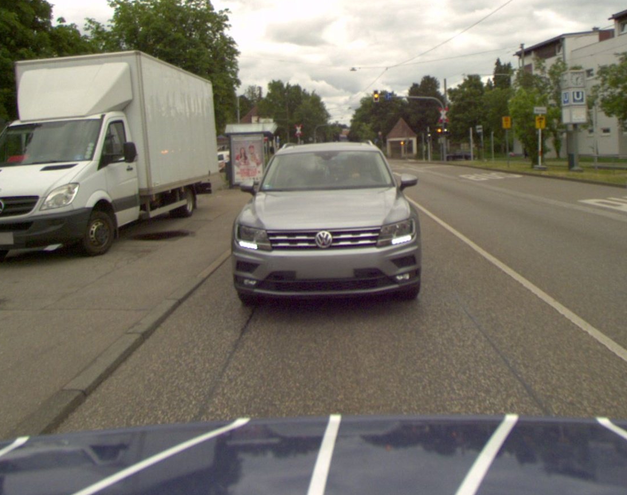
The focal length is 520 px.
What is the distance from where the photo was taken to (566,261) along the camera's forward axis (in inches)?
290

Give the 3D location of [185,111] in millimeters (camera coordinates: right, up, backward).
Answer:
(-2881, 3092, -11597)

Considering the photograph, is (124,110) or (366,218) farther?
(124,110)

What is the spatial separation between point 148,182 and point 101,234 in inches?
63.9

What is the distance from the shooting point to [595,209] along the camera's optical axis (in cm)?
1268

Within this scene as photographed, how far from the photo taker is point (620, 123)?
126 ft

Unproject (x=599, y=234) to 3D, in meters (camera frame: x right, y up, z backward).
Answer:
(5.16, 0.25, -9.28)

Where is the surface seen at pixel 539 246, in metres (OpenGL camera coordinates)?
(3.68, 0.04, -8.44)

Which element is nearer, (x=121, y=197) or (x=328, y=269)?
(x=328, y=269)

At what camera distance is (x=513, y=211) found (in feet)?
41.4

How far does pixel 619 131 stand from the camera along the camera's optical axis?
3875 centimetres

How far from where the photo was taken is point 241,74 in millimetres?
50448

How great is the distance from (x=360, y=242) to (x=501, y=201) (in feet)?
39.8

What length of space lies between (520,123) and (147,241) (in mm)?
21810

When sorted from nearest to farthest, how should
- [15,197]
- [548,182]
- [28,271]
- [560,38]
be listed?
[15,197] → [28,271] → [548,182] → [560,38]

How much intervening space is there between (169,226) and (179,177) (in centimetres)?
145

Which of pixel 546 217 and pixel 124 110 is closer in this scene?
pixel 124 110

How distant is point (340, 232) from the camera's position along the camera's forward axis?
4.66m

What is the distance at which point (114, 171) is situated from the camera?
27.2ft

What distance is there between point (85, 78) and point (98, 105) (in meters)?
0.76

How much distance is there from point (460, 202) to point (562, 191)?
4.17 meters

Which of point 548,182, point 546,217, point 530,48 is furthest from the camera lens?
point 530,48

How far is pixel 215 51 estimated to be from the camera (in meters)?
46.0
